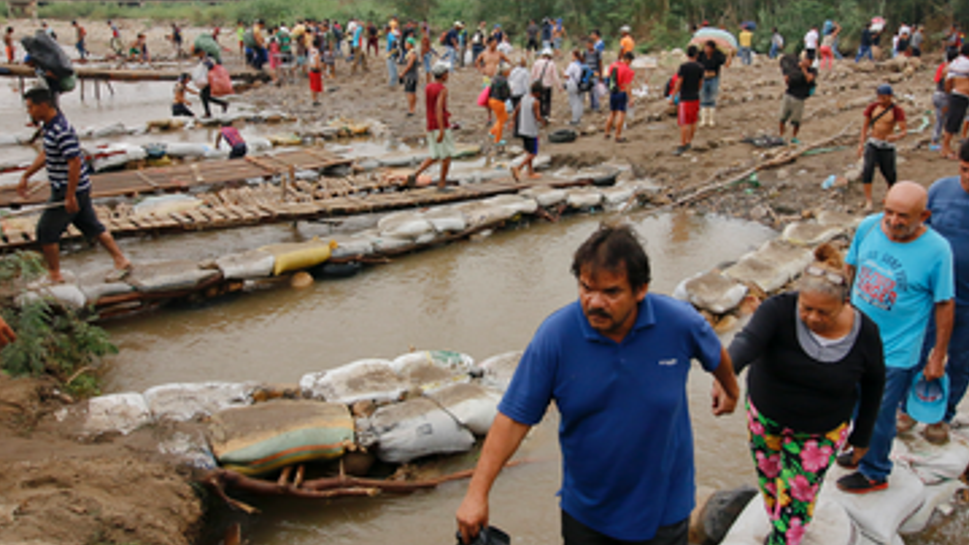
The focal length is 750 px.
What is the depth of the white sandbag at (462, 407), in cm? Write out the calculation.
Endpoints: (432, 391), (486, 434)
True span ~ 36.9 cm
Span in pixels = sqrt((486 - 432)**2 + (434 - 391)**2) = 69 px
Depth = focal length * true span / span in pixels = 750 * 36.9 / 69 = 401.1 cm
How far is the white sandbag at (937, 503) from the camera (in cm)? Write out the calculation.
Endpoints: (900, 534), (966, 484)
True span ~ 35.7 cm
Span in pixels = sqrt((966 - 900)**2 + (534 - 484)**2) = 83 px
Depth = focal length * true span / span in pixels = 750 * 35.7 / 83 = 322.6 cm
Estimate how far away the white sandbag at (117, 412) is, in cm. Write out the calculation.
Endpoints: (85, 420), (151, 413)
True span ~ 33.6 cm
Span in pixels = sqrt((151 - 85)**2 + (420 - 413)**2) = 66 px
Depth = focal length * true span / span in pixels = 750 * 33.6 / 66 = 381.8 cm
